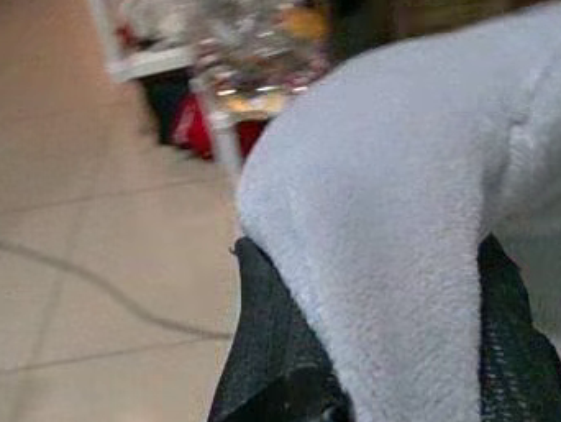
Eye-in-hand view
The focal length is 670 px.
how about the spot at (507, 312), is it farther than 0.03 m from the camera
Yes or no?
yes

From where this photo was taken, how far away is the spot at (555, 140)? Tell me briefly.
Around 0.090 m.

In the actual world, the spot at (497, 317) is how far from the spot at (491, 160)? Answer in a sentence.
That's roughly 0.020 m.

